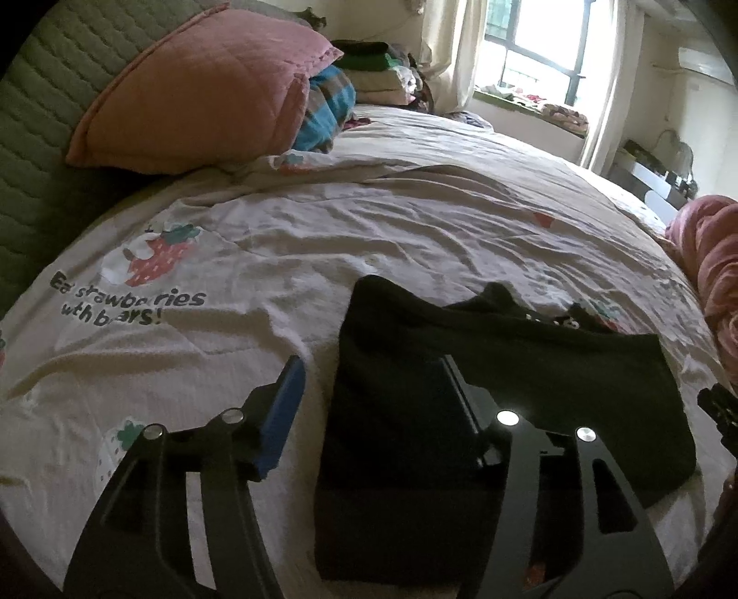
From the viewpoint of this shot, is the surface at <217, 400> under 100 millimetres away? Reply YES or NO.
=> NO
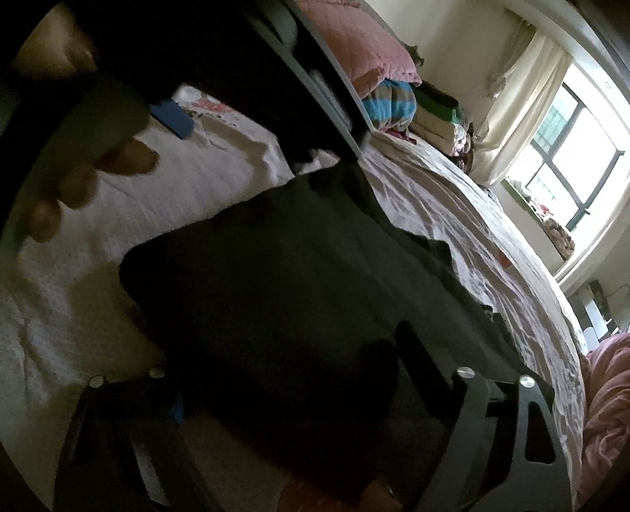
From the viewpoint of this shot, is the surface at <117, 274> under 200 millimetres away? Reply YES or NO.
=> YES
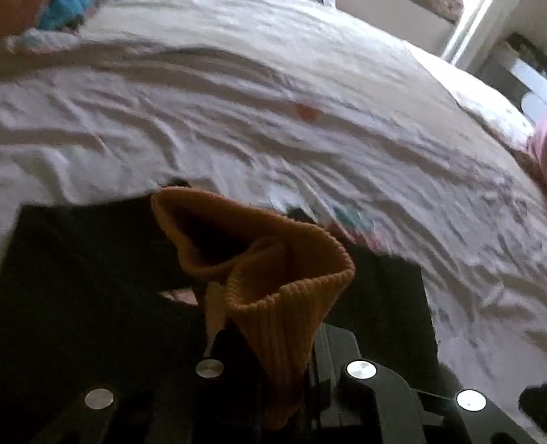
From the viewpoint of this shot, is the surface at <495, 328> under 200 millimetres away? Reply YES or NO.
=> NO
